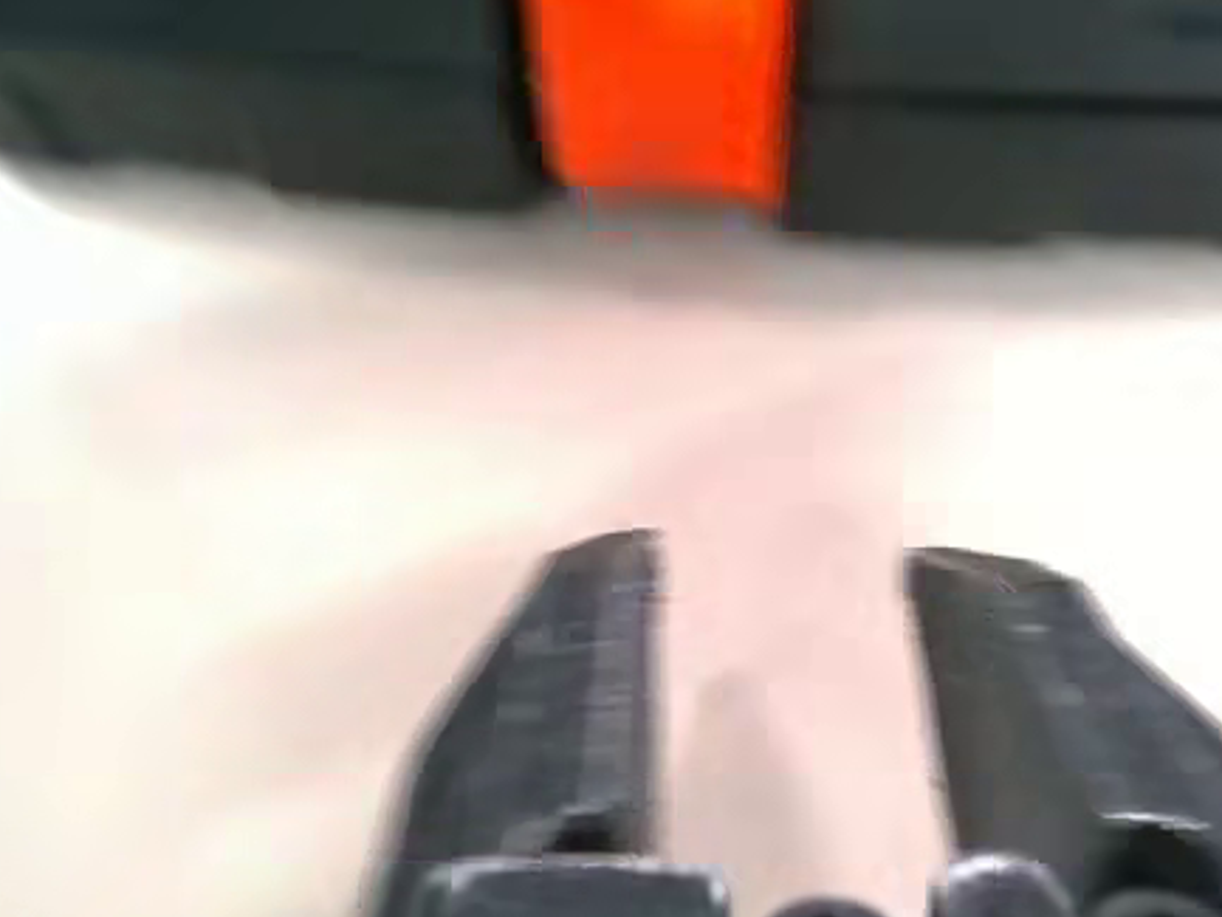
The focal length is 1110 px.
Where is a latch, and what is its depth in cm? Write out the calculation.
Position in the image: (650, 29)
Edge pixels: (526, 43), (791, 43)
Size in the image = 791 - 526 = 265 px
Actual size ≈ 3.1 cm
Distance = focal length × actual size / size in the image = 1110 × 3.1 / 265 = 13.0 cm
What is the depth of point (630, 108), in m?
0.13
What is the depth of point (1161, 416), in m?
0.15
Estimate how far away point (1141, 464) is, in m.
0.14
